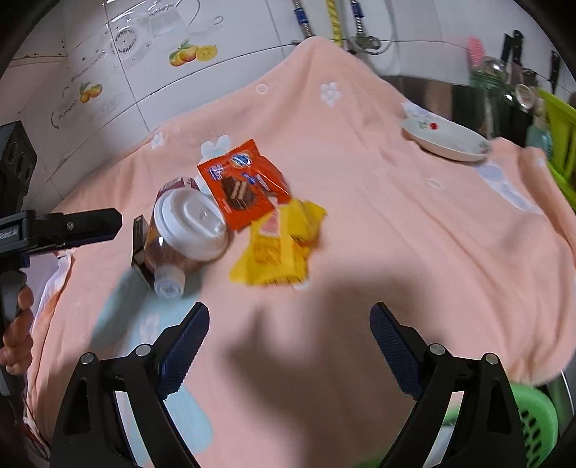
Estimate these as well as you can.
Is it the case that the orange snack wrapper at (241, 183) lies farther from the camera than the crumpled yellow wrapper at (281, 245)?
yes
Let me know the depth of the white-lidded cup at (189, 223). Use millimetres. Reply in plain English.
The depth of the white-lidded cup at (189, 223) is 204 mm.
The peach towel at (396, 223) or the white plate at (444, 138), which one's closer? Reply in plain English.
In the depth comparison of the white plate at (444, 138) and the peach towel at (396, 223), the closer one is the peach towel.
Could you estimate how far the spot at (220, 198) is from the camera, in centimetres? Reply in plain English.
Relative to the camera, the spot at (220, 198) sits at a depth of 25.6 cm.
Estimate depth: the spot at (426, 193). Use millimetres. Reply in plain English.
The spot at (426, 193) has a depth from the camera of 212 mm.
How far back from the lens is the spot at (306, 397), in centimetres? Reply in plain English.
The z-distance from the camera to the spot at (306, 397) is 12.1 cm.
